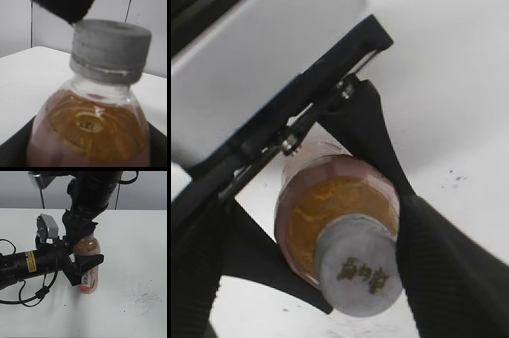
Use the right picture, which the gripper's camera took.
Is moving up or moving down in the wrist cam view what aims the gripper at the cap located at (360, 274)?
down
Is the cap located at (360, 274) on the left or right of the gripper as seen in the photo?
right
